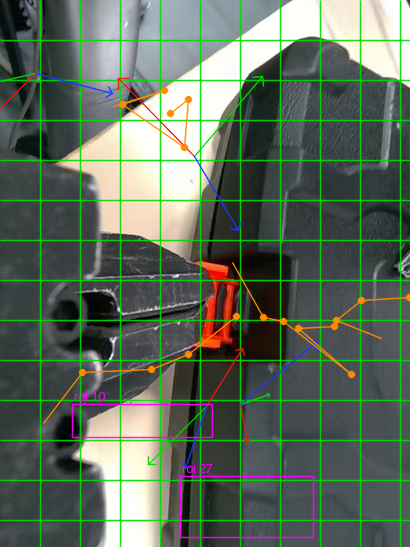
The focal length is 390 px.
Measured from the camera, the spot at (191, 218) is 18cm away.
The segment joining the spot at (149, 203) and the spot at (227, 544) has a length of 13cm.
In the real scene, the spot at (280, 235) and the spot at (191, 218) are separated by 7cm, point to point.
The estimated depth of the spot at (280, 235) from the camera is 13cm.
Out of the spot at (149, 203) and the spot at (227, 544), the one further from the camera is the spot at (149, 203).
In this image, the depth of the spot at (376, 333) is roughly 14cm.
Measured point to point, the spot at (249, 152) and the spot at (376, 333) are 8cm apart.
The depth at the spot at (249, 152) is 15cm.
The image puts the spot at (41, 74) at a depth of 43cm.
